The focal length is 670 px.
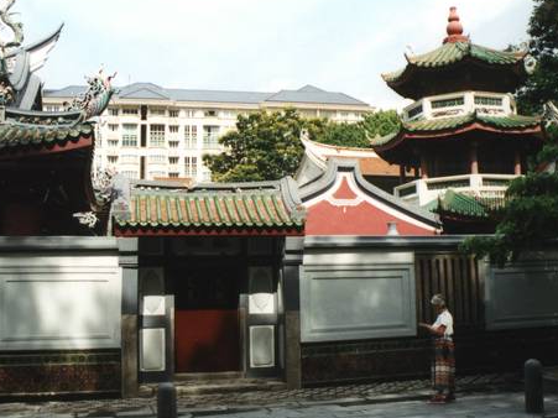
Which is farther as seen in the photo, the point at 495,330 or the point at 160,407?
the point at 495,330

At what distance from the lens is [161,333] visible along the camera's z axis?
37.7 feet

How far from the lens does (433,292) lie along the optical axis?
1222 cm

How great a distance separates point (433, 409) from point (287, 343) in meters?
2.84

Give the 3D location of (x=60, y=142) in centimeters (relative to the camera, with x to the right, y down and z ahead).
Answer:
(-301, -91, 933)

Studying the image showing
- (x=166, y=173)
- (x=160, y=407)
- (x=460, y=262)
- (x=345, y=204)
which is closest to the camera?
(x=160, y=407)

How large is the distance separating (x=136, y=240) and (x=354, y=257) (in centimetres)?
378

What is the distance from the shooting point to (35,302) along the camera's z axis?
10.5 meters

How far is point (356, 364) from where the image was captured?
11600mm

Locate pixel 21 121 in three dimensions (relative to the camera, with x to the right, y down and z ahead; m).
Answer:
(-3.89, -1.32, 10.26)

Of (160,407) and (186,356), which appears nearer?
(160,407)

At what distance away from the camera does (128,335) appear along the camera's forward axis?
10742 millimetres

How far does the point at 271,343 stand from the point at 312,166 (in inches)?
675

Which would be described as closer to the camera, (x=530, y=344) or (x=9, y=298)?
(x=9, y=298)

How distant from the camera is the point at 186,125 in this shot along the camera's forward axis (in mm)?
74917

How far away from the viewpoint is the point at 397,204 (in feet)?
61.9

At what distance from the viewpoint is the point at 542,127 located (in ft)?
64.9

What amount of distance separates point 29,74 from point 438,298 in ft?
29.8

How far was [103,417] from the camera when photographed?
9319mm

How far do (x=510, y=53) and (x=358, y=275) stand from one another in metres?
12.5

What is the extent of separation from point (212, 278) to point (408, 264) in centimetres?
357

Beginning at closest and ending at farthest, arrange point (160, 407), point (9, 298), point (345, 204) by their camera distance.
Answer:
point (160, 407), point (9, 298), point (345, 204)

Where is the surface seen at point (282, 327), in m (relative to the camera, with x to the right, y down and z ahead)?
(0.07, 2.02, 11.52)
